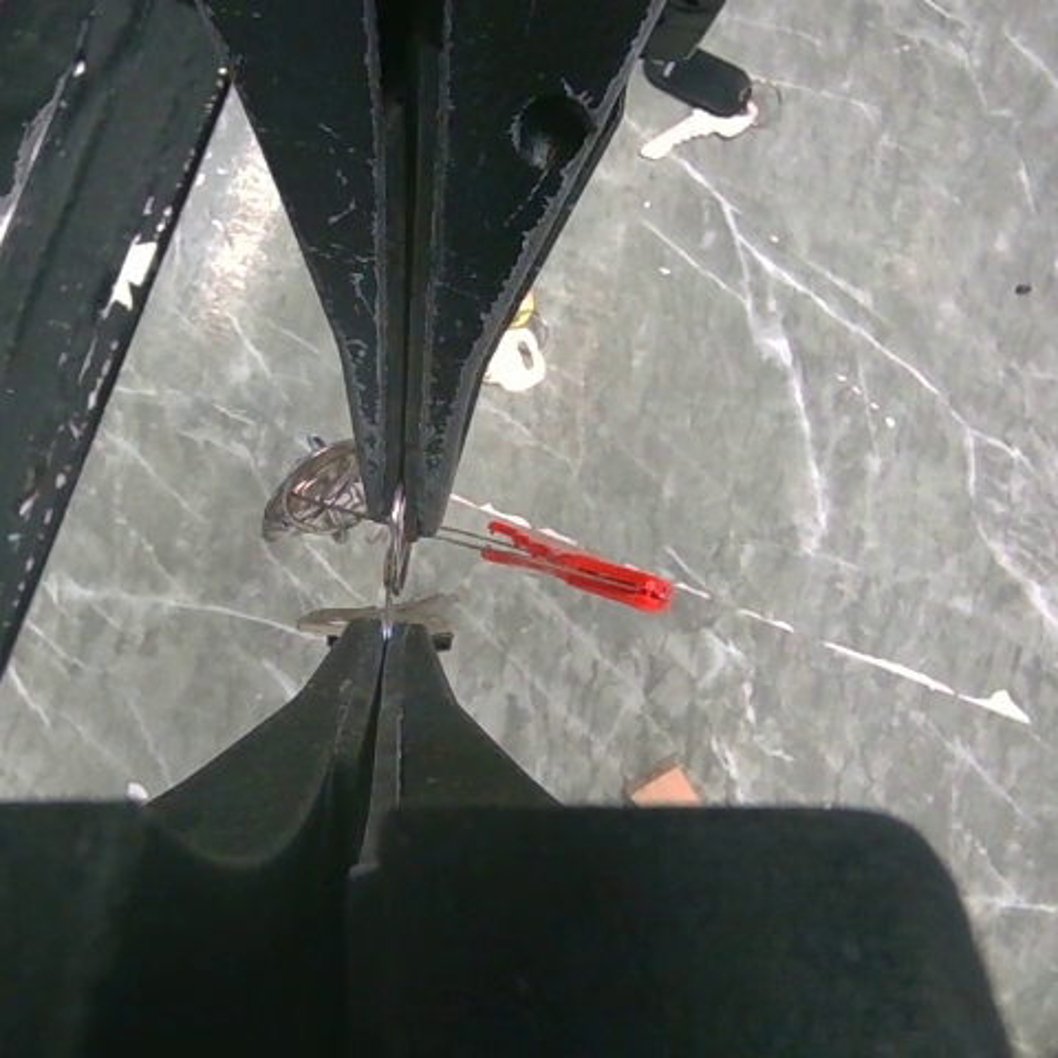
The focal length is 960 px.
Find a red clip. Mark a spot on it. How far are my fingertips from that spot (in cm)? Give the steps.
Where the fingertips would meet: at (385, 645), depth ≈ 14.9 cm
Red clip: at (602, 578), depth ≈ 42.0 cm
Forward = object depth - fingertip depth = 42.0 - 14.9 = 27.1 cm
Right of the fingertips ≈ 8.5 cm
Down from the fingertips ≈ 0.5 cm
Total distance = √(forward² + right² + down²) = √(27.1² + 8.5² + 0.5²) = 28.4 cm
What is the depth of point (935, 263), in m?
0.42
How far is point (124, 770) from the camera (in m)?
0.42
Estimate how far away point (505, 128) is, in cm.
9.9
